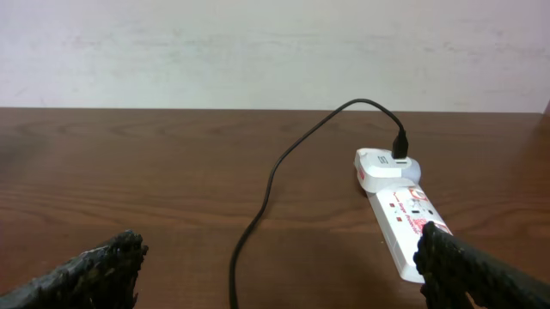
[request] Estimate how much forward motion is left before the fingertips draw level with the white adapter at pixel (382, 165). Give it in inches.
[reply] Around 8.3 inches forward.
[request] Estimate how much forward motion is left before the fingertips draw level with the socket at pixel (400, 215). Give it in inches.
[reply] Around 6.4 inches forward.
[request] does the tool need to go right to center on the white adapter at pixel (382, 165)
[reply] Yes
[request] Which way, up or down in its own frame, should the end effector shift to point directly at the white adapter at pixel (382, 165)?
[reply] Move down.
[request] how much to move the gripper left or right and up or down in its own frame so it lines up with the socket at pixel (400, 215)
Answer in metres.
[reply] It's 0.130 metres right and 0.106 metres down in the gripper's frame.
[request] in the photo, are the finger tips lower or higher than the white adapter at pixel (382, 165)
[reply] In the photo, the finger tips appear lower than the white adapter at pixel (382, 165).
